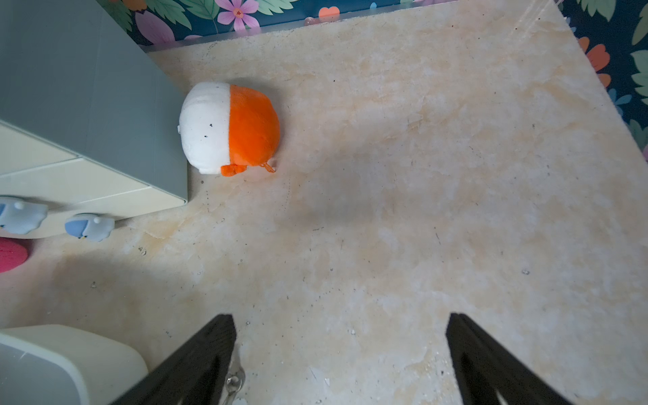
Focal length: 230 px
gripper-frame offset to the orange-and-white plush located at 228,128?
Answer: left by 3.8 inches, up by 1.9 inches, forward by 6.0 inches
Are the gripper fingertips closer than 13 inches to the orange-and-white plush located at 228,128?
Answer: yes
